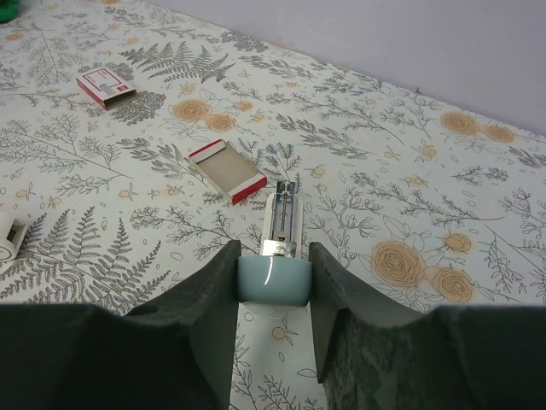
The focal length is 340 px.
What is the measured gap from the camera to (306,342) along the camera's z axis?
212 millimetres

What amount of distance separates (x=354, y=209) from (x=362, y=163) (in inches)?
2.28

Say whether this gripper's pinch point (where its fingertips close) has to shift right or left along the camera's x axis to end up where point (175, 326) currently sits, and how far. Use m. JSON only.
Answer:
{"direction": "left", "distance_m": 0.016}

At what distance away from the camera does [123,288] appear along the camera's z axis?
23.2 cm

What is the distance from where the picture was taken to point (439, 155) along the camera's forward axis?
1.063ft

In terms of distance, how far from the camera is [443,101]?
386mm

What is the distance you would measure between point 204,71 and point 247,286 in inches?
14.29

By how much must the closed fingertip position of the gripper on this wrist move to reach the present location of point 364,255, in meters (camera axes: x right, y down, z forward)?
(0.068, 0.017, 0.103)

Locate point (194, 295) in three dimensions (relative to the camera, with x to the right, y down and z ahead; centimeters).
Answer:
(-2.1, 2.2, 8.6)

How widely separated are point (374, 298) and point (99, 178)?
286 mm

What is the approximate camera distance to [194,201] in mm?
283

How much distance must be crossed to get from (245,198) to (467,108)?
0.922ft

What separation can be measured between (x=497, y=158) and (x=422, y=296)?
0.18 metres

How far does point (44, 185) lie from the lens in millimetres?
291

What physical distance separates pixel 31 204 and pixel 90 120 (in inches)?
4.50

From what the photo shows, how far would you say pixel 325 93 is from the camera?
0.39 meters

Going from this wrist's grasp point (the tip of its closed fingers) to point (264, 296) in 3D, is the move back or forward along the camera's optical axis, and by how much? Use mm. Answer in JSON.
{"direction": "back", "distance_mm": 28}

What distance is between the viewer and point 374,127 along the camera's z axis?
1.147 ft

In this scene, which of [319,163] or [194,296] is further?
[319,163]

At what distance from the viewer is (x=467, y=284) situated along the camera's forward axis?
238mm

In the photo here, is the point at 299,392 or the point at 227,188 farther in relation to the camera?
the point at 227,188

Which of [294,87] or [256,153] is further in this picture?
[294,87]

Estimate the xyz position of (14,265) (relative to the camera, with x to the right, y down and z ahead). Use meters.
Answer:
(-0.191, 0.041, 0.242)

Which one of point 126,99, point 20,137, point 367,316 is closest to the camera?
point 367,316

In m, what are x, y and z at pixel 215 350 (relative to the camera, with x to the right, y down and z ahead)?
(-0.016, 0.037, 0.087)

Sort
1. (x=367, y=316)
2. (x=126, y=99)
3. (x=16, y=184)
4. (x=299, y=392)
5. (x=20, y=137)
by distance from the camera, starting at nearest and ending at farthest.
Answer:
(x=367, y=316) < (x=299, y=392) < (x=16, y=184) < (x=20, y=137) < (x=126, y=99)

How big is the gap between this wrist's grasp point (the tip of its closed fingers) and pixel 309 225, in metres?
0.12
